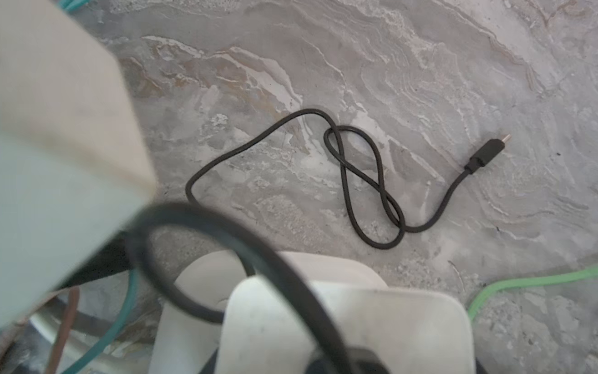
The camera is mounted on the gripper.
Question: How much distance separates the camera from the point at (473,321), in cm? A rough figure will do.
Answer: 15cm.

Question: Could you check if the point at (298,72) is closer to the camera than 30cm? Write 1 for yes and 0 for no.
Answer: 1

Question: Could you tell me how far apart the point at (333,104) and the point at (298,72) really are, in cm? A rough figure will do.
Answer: 3cm.

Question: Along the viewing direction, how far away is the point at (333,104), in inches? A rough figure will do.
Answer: 7in.

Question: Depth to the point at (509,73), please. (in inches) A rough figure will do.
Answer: 7in.

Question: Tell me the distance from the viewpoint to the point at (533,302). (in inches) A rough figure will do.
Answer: 6in.

